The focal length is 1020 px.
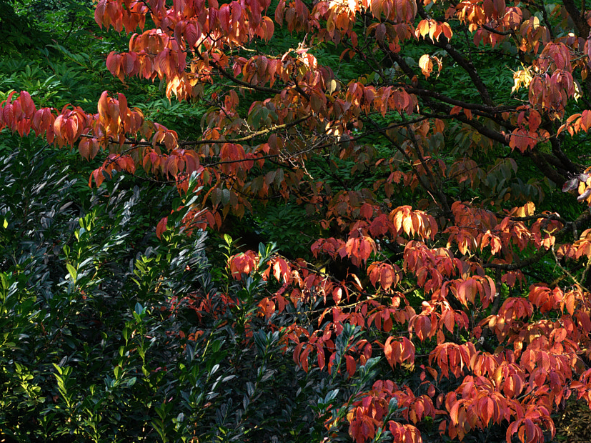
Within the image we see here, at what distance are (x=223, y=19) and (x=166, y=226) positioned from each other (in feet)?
4.36

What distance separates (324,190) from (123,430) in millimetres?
2972

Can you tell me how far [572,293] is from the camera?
658 centimetres

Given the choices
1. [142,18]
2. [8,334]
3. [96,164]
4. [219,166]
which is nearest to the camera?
[8,334]

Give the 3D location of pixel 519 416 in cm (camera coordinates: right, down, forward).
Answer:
(129, 113, 603)

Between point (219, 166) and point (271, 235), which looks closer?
point (219, 166)

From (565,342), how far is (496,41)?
2728mm

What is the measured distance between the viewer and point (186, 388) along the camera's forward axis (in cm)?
546

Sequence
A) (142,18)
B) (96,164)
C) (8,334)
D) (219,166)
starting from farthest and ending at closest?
(96,164) > (219,166) > (142,18) > (8,334)

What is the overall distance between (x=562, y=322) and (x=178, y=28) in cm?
303

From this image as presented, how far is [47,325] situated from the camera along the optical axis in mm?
5398

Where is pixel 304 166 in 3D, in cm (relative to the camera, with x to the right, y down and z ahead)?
(6, -39, 722)

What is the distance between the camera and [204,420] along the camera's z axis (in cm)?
572

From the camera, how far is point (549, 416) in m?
6.31

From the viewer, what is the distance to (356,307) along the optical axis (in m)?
7.18

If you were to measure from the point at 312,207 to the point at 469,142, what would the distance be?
56.2 inches

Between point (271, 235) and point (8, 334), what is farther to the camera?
point (271, 235)

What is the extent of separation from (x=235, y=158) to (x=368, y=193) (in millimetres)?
1180

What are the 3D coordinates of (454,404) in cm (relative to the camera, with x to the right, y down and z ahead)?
(89, 103, 586)

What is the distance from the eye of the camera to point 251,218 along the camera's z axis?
10191mm

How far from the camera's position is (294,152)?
7.32m

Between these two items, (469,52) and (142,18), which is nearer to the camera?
(142,18)

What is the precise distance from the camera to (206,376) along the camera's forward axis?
5.54 meters
